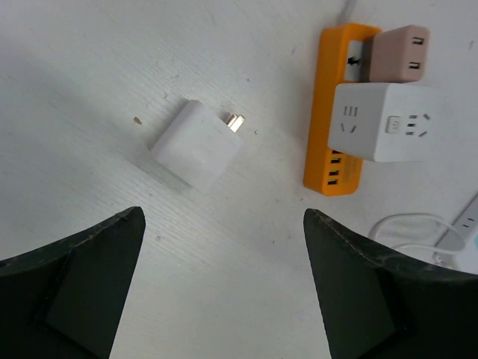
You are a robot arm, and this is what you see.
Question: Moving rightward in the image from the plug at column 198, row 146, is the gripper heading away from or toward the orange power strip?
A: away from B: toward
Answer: B

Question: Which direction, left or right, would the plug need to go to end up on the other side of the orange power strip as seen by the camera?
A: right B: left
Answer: A

